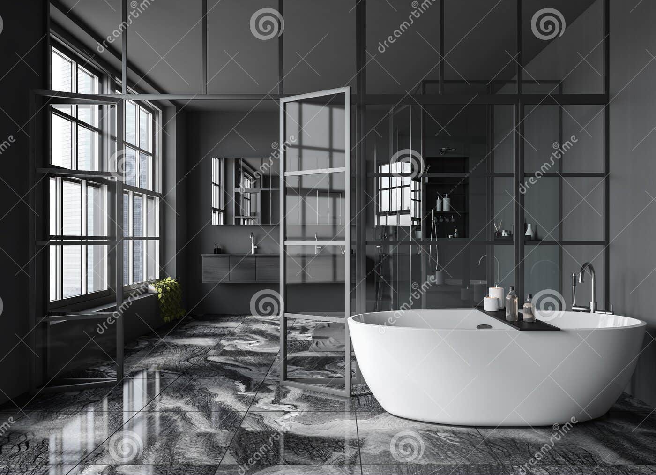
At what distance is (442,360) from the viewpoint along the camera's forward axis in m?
2.95

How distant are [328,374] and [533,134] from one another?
2328mm

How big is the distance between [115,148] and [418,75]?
293 cm

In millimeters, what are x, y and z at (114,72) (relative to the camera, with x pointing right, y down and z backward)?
(-2145, -1658, -5736)

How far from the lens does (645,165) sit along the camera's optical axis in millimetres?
3477

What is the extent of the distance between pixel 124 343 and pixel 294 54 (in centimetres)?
331

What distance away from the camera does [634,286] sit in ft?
11.9

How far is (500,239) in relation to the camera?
4.07 meters

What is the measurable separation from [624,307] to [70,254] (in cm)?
401

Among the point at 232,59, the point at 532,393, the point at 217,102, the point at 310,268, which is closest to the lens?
the point at 532,393

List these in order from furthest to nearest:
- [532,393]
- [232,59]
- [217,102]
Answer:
[217,102]
[232,59]
[532,393]

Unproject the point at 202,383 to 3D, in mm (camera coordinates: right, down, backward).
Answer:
(-909, 1054, -4078)

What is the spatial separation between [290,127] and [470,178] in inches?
53.9

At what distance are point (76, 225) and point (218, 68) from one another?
2.24 m

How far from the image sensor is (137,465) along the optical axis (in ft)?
8.40

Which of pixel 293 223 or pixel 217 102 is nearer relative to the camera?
pixel 293 223

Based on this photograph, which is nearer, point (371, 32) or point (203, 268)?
point (371, 32)

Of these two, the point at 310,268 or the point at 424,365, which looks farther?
the point at 310,268

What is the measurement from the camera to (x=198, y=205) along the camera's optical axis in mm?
7911

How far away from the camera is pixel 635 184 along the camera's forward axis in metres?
3.59

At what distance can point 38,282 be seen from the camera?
12.9 feet

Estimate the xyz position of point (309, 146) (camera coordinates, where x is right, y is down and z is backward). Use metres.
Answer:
(-0.13, -0.66, -4.06)

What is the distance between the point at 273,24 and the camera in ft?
15.0
